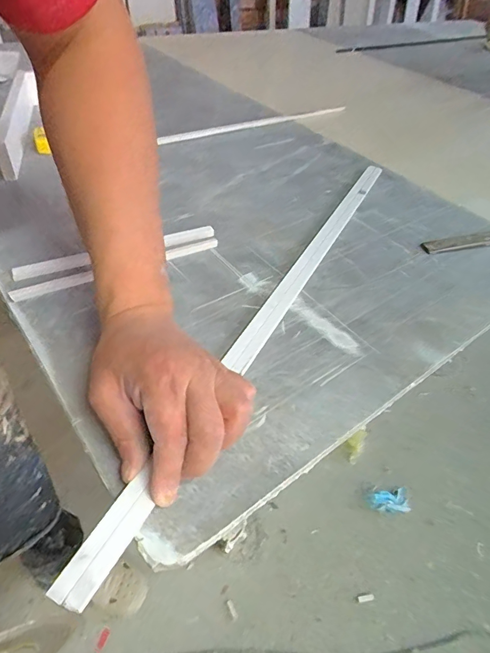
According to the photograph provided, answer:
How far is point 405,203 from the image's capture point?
60.0 centimetres

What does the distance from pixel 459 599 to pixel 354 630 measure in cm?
26.0

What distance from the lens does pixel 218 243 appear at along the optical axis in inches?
18.90

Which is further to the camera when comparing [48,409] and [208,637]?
[48,409]

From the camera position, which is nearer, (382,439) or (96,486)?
(96,486)

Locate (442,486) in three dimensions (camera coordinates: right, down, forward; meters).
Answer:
(0.540, 0.437, 1.130)

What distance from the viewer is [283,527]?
1.025m

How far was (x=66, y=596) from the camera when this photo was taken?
0.223 meters

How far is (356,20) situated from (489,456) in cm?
208.0

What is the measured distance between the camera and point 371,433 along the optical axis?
1.211 m

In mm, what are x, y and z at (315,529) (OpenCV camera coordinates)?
(176, 504, 1029)

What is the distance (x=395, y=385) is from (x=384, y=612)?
0.821 metres

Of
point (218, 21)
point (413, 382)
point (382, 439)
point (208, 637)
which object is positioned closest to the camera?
point (413, 382)

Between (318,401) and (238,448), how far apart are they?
0.082 meters

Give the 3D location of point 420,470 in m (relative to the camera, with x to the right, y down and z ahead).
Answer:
(0.493, 0.404, 1.164)

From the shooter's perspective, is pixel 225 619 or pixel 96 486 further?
pixel 96 486

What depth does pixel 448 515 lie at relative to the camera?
1078 mm

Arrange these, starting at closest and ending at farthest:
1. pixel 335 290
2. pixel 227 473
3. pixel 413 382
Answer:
pixel 227 473
pixel 413 382
pixel 335 290

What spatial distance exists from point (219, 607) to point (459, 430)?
844 mm

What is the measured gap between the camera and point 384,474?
1.137 meters

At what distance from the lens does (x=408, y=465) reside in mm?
1167

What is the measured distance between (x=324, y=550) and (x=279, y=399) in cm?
82.1

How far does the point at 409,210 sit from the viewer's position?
22.76 inches
